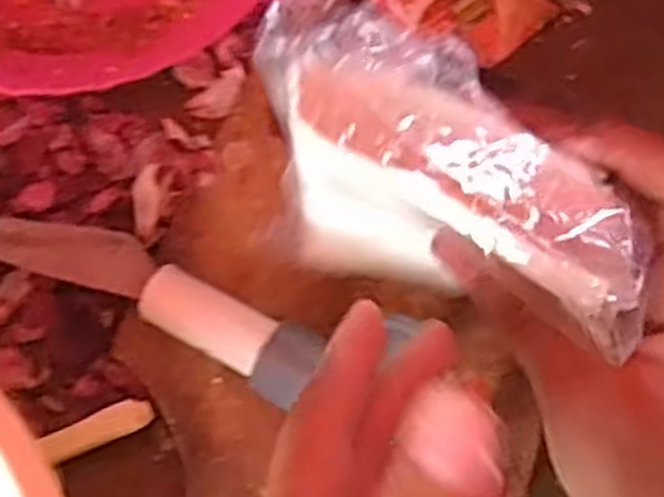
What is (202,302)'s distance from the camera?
347mm

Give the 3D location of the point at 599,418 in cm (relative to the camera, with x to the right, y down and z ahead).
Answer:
(7.3, 4.6, 26.2)

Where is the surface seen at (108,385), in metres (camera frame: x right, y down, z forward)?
(-0.086, 0.051, 0.359)

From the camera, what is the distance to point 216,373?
0.355 m

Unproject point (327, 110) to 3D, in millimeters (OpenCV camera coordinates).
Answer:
(-1, -38, 245)

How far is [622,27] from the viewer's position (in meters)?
0.470

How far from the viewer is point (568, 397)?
264 mm

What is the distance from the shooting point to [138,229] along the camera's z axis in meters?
0.391

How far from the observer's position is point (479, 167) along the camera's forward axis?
22.8 cm

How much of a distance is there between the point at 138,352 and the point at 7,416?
4.08 inches

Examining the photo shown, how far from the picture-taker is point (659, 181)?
249mm

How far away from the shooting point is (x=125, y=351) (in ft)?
1.180

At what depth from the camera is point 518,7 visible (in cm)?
46.4
